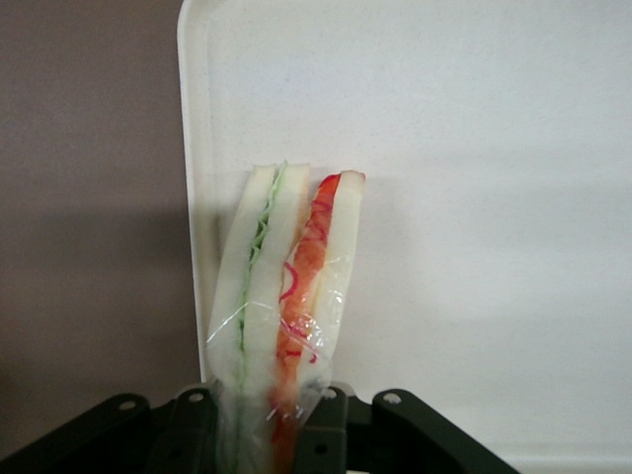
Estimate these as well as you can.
Please report the distance between the lens and the sandwich located at x=282, y=327. In m, please. No need to be exact. Digits only.
Answer:
0.13
Any idea how far the sandwich located at x=282, y=327 is from the spot at pixel x=72, y=284? In m, please. No need to be exact. Digits only.
Answer:
0.15
Under 0.24 m from the camera, the spot at pixel x=583, y=74? Return a boolean.
Answer:
True
Measure how far the spot at pixel x=162, y=114 and the spot at pixel x=500, y=24 are from each other. In m, please. No need to be exact. Digits only.
Answer:
0.17
distance camera the spot at pixel x=500, y=24
In m, please. No need to be exact. Digits only.
Answer:
0.18
